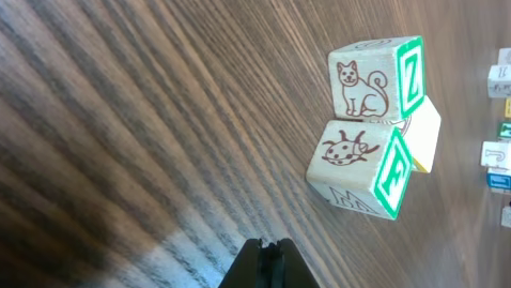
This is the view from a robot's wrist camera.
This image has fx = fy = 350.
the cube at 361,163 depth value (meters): 0.132
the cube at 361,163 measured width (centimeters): 4.1
